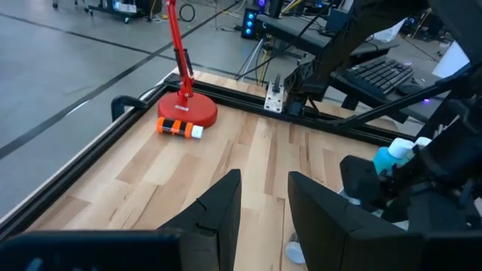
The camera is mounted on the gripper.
Query: Which way in the frame, right or left, does the white cap seen at column 402, row 145 need to be nudged to align with the gripper?
Result: Left
Query: Is the blue bottle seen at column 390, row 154 located left or right of the gripper in the camera view?
Result: Right
